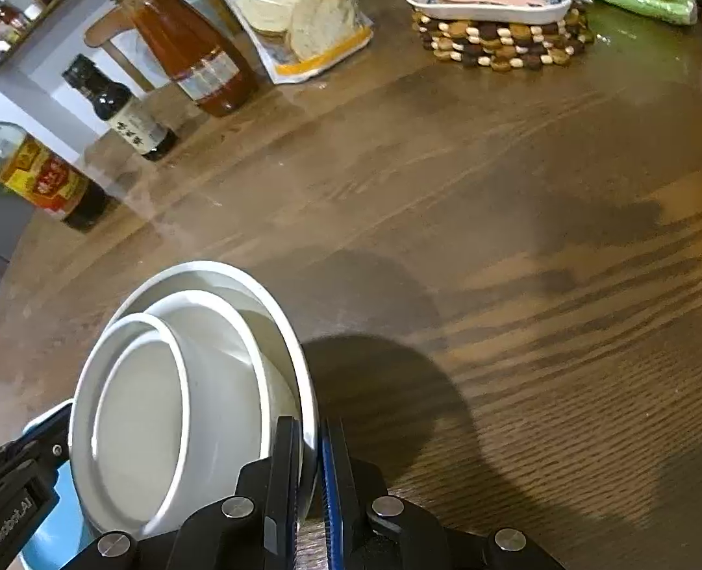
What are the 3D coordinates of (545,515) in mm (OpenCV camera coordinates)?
(88, 96, 138)

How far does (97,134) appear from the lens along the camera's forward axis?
1.279 m

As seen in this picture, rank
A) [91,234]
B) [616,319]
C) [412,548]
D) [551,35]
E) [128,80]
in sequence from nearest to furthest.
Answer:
[412,548], [616,319], [551,35], [91,234], [128,80]

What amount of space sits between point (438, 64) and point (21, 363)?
1.802ft

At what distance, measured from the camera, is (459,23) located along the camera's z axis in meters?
0.269

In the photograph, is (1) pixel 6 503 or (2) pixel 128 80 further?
(2) pixel 128 80

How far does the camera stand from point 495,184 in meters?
0.224

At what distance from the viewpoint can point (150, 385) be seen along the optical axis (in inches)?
5.72

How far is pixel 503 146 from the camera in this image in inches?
9.26

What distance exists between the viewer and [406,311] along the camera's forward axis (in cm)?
20.9

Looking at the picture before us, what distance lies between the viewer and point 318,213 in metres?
0.264

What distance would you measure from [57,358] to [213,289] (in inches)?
12.03

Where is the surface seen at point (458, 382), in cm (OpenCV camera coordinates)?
(5.2, 4.5, 18.2)

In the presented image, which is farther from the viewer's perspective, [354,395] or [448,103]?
[448,103]

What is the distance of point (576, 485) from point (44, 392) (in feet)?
1.465

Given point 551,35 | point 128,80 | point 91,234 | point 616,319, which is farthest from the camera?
point 128,80

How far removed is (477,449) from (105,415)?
0.165 metres

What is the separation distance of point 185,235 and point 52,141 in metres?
1.279

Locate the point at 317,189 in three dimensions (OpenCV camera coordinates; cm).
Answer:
(-2.3, -6.7, 27.6)

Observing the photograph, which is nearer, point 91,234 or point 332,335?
point 332,335

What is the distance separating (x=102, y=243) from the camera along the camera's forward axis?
37.4cm

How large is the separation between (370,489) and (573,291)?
15.1 centimetres

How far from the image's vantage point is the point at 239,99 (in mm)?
371
